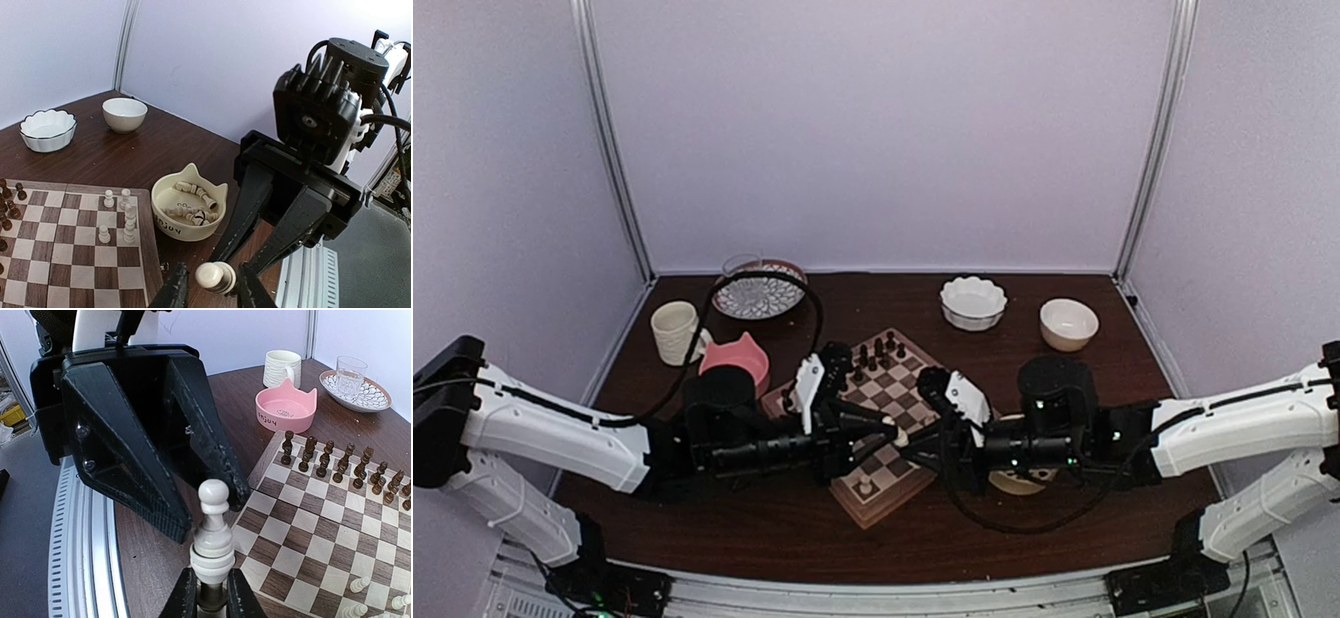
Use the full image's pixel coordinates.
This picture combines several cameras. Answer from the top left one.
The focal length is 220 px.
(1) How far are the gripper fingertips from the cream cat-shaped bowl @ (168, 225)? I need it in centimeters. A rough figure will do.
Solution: 23 centimetres
